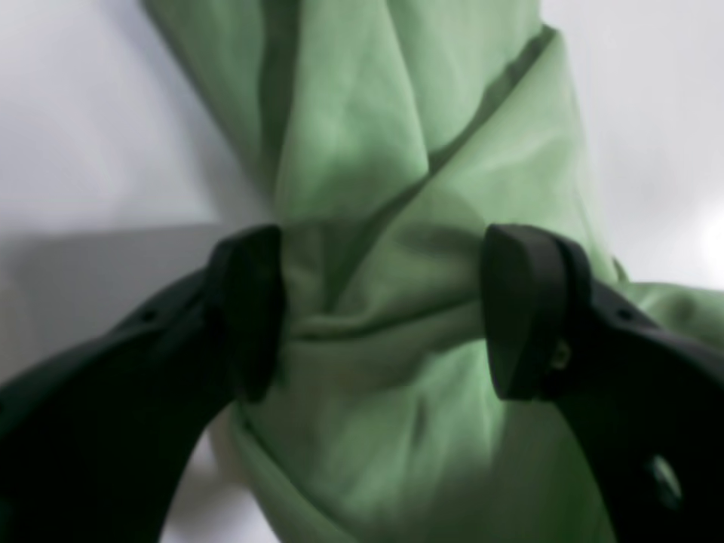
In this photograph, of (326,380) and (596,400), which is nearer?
(596,400)

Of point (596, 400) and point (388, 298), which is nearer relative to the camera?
point (596, 400)

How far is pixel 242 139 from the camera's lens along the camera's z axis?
113 millimetres

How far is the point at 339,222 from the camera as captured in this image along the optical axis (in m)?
0.11

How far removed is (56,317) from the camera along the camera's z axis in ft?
0.30

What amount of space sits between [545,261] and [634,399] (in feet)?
0.09

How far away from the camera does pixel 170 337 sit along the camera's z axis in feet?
0.24

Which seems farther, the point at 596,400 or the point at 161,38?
the point at 161,38

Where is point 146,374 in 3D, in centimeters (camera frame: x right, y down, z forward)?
(-3.4, 1.6, 6.8)

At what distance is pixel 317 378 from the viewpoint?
0.10 m

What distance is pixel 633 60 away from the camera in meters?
0.23

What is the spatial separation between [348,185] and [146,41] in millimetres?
62

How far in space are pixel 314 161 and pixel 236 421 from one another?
0.07 meters

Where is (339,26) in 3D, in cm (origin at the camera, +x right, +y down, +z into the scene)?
(-0.6, -6.6, 11.1)

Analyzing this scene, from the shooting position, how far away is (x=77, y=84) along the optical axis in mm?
100

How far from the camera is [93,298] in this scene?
9.5 centimetres

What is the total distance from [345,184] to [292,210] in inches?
0.62

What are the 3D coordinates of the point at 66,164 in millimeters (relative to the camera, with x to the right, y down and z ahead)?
(-66, -24, 97)

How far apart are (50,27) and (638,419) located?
0.15 meters

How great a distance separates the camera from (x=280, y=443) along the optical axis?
0.10 metres
